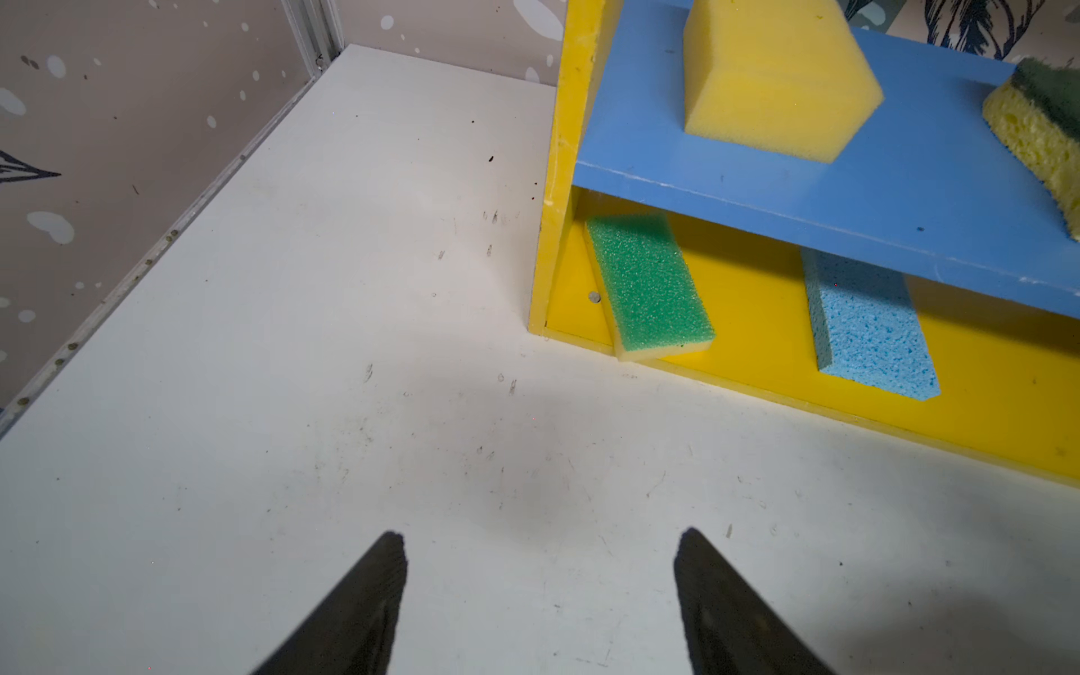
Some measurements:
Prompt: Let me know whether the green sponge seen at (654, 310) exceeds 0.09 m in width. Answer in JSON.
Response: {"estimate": false}

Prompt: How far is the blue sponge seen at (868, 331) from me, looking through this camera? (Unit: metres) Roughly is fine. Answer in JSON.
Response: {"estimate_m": 0.28}

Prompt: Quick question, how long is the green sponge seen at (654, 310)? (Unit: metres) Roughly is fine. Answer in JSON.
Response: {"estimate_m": 0.11}

